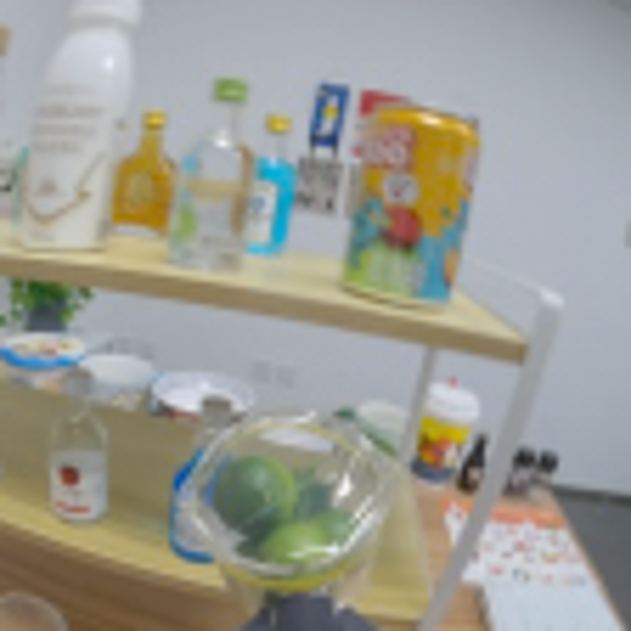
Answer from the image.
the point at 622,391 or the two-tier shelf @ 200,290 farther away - the point at 622,391
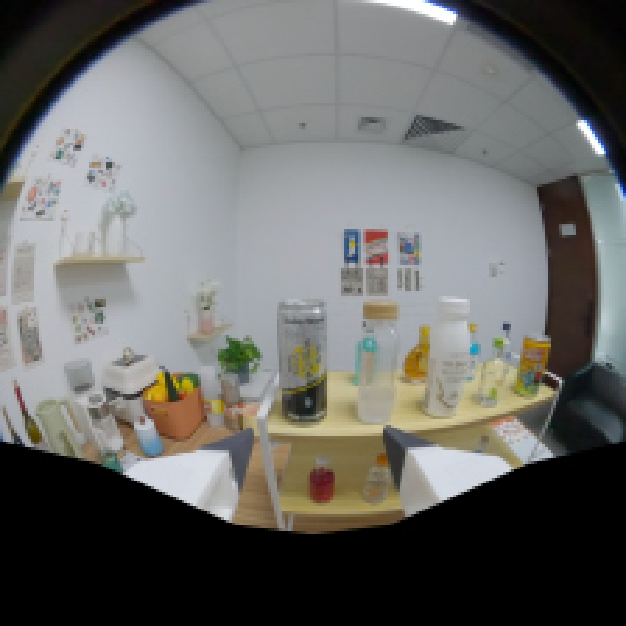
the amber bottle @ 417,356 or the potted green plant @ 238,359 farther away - the potted green plant
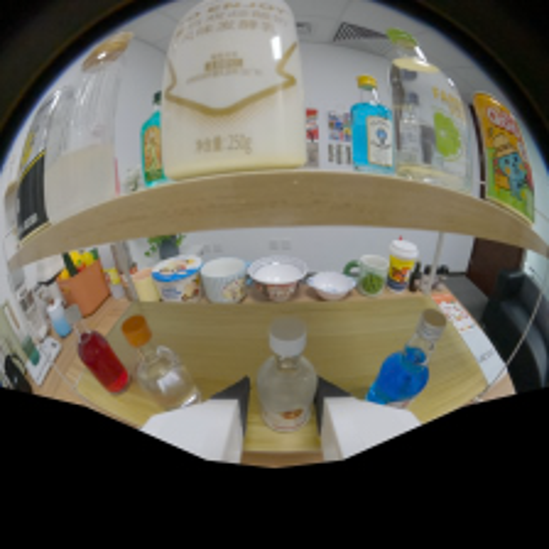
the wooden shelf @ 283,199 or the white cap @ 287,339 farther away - the white cap
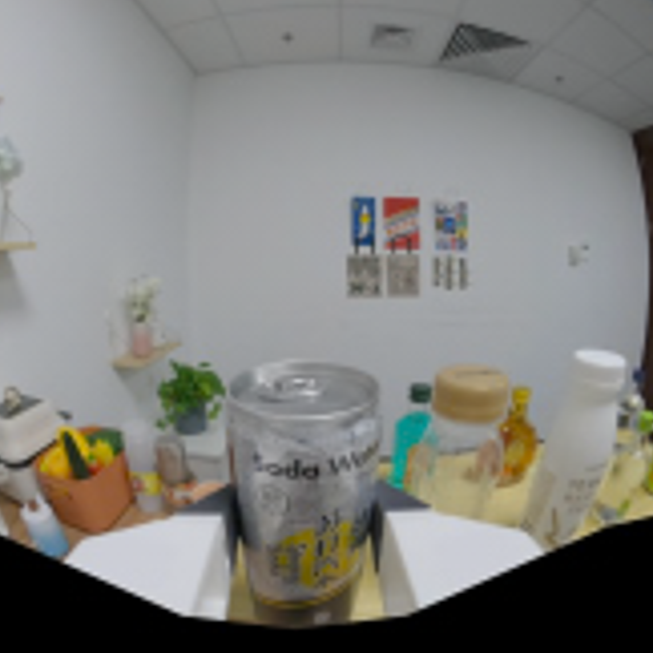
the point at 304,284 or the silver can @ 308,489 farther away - the point at 304,284
